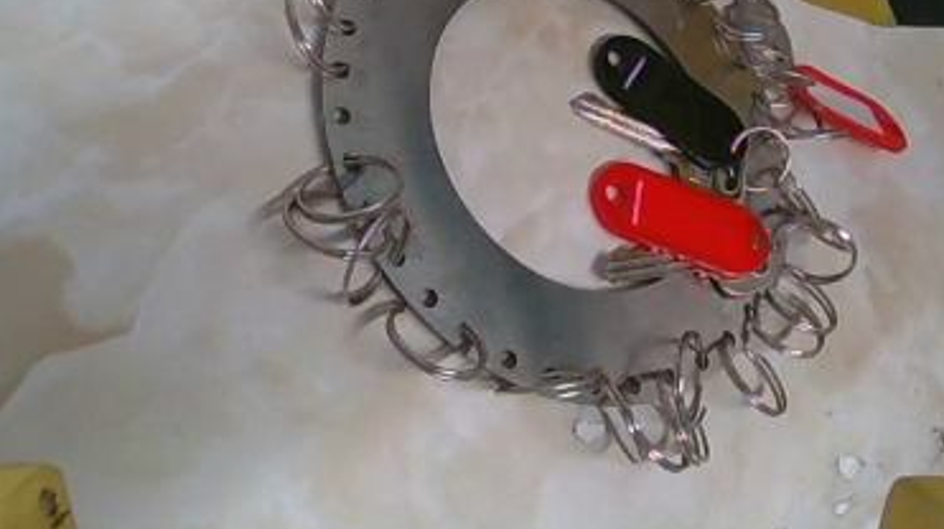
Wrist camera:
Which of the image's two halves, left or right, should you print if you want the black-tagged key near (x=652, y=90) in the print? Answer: right
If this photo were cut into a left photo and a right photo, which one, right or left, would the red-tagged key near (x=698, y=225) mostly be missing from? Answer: left
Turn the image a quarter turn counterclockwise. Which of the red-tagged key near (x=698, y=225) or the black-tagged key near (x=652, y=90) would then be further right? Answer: the red-tagged key
